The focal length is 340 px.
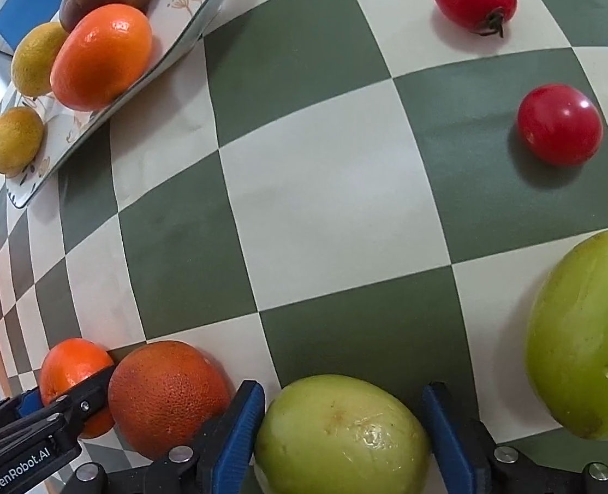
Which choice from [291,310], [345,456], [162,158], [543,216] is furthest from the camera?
[162,158]

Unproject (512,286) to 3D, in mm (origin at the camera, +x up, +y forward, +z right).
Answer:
(-11, 98, 70)

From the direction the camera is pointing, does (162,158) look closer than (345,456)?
No

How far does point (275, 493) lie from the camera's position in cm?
7.9

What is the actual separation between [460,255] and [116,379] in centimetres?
13.5

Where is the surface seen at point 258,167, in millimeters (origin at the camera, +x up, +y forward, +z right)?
(33, 135, -19)

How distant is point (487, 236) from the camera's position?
4.00 inches

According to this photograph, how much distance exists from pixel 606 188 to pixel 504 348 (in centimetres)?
7.2

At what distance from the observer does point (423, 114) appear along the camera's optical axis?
110 millimetres

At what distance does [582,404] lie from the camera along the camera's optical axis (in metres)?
0.059

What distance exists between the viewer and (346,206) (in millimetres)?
121

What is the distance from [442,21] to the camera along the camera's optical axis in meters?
0.105

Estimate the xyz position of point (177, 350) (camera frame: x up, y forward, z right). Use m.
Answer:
(-0.037, 0.117, -0.049)

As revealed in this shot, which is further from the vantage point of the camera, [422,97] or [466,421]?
[422,97]

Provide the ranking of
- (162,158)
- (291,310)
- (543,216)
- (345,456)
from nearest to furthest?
(345,456), (543,216), (291,310), (162,158)

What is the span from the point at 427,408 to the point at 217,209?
114 mm

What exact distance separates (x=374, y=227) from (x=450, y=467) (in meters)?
0.082

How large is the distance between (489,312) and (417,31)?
11.2 centimetres

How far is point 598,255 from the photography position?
2.58 inches

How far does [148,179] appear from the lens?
0.526ft

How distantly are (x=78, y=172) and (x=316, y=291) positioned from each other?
0.190m

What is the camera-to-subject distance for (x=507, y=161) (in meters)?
0.098

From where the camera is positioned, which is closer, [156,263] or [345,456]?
[345,456]
